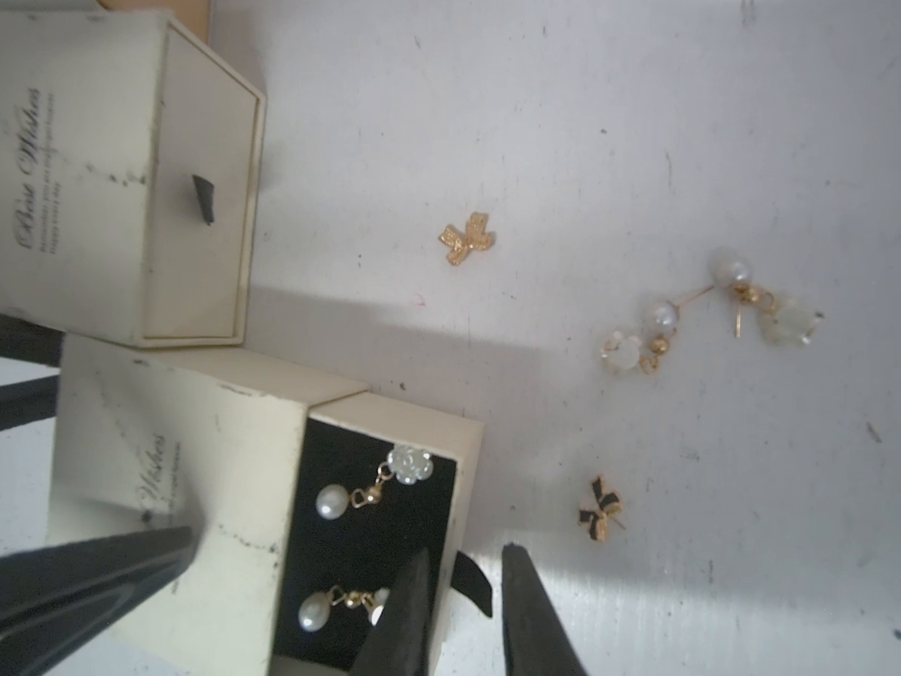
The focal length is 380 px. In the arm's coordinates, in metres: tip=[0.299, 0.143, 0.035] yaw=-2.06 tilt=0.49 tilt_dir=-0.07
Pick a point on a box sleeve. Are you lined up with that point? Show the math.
Box sleeve: pixel (180, 438)
Going straight down, the gripper lands at: (451, 560)
Error right in the picture ≈ -0.071 m
Error up in the picture ≈ 0.028 m
Picture right, in the arm's axes = (cos(yaw), sin(yaw)) = (cos(-2.06), sin(-2.06)) = (-0.470, -0.883)
Picture up, in the arm's axes = (-sin(yaw), cos(yaw)) = (0.883, -0.470)
Move = error right × picture right + error up × picture up = -0.071 × (-0.470, -0.883) + 0.028 × (0.883, -0.470) = (0.058, 0.050) m
Goal = tip + move = (0.299, 0.143) + (0.058, 0.050) = (0.357, 0.193) m
Length of the move = √(0.058² + 0.050²) = 0.077 m
Lined up (within 0.02 m)? 0.077 ≥ 0.02, so no
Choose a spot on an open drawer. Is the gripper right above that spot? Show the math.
Open drawer: pixel (460, 456)
Going straight down, the gripper lands at: (451, 560)
Error right in the picture ≈ 0.002 m
Error up in the picture ≈ 0.027 m
Picture right, in the arm's axes = (cos(yaw), sin(yaw)) = (cos(-2.06), sin(-2.06)) = (-0.470, -0.883)
Picture up, in the arm's axes = (-sin(yaw), cos(yaw)) = (0.883, -0.470)
Move = error right × picture right + error up × picture up = 0.002 × (-0.470, -0.883) + 0.027 × (0.883, -0.470) = (0.023, -0.014) m
Goal = tip + move = (0.299, 0.143) + (0.023, -0.014) = (0.322, 0.129) m
Length of the move = √(0.023² + (-0.014)²) = 0.027 m
Lined up (within 0.02 m)? 0.027 ≥ 0.02, so no
